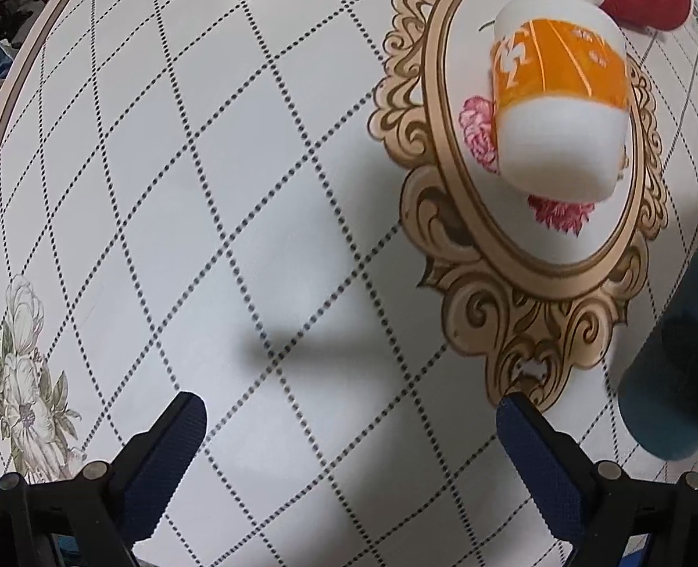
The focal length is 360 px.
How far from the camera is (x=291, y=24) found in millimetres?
251

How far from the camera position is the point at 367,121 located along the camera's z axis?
0.255m

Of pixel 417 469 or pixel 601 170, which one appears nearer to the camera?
pixel 601 170

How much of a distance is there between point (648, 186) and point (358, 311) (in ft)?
1.059

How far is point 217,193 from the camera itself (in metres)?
0.253

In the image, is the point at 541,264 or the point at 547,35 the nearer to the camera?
the point at 547,35

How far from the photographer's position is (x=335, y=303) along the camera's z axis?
255 mm

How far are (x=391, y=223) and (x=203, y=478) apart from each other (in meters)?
0.260

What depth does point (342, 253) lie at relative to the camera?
255mm

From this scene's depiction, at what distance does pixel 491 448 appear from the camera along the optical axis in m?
0.258

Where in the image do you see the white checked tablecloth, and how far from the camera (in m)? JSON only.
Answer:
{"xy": [230, 243], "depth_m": 0.253}

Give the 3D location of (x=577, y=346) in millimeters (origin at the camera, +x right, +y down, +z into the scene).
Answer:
(197, 54, 259)

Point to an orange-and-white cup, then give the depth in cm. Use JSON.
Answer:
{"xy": [559, 92], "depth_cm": 16.2}

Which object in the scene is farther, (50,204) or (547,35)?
(50,204)

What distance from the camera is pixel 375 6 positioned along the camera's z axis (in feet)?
0.826

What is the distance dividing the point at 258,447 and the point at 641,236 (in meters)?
0.397

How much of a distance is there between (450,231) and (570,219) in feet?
0.373

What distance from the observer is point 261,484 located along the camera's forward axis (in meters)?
0.253

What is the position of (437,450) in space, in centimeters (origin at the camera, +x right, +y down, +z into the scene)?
(7.1, 13.3, 25.7)
